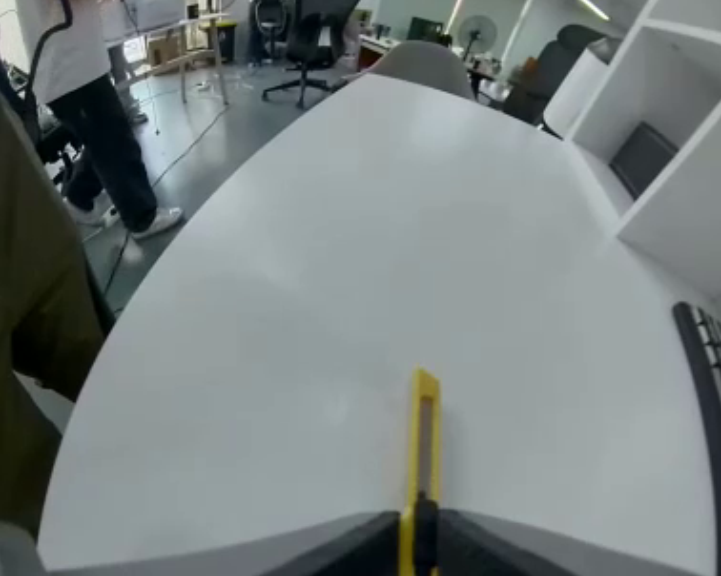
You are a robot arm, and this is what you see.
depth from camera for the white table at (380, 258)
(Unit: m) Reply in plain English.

Measured from the camera, the white table at (380, 258) is 0.176 meters away.

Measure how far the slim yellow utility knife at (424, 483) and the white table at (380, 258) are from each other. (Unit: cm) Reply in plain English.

The distance from the slim yellow utility knife at (424, 483) to the white table at (380, 258) is 12.6 centimeters.

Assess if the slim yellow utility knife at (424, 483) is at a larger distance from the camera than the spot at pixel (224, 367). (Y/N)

N

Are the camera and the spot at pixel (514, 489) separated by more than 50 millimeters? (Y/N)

Y

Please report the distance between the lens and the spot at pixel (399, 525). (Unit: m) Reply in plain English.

From the lens, the spot at pixel (399, 525) is about 0.084 meters away.

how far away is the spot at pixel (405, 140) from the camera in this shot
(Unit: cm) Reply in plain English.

The z-distance from the camera to the spot at pixel (405, 140) is 29.3 centimeters.

